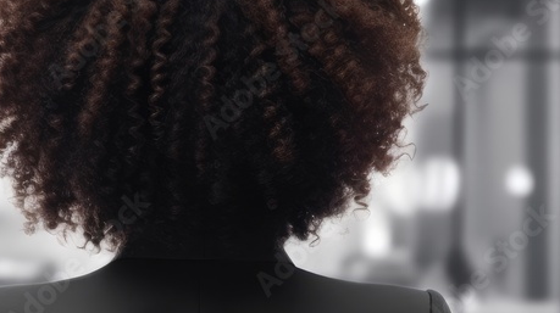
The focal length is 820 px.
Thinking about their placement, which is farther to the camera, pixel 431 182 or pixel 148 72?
pixel 431 182

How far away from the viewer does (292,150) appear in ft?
2.47

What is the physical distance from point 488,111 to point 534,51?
0.55 meters

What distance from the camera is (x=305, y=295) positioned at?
769 millimetres

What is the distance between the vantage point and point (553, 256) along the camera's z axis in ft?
19.4

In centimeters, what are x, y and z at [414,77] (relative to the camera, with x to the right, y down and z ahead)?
(14, -8, 88)

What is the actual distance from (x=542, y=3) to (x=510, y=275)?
1950mm

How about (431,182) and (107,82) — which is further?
(431,182)

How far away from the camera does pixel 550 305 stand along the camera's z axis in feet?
19.2

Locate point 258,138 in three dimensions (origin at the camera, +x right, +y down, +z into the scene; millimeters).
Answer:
(-20, -16, 743)

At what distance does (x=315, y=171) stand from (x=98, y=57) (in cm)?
23

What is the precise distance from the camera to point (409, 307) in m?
0.78

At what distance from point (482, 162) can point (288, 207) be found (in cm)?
529

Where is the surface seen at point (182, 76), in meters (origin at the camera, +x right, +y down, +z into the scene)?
(-0.09, -0.07, 0.73)

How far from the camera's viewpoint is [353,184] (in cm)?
84

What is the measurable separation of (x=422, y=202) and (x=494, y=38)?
1307 mm

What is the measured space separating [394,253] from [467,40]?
1.62 m

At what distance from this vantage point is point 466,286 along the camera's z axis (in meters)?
5.70

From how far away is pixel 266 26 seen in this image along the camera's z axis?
2.46ft

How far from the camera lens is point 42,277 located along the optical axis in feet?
18.6

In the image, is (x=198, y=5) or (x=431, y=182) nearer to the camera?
(x=198, y=5)
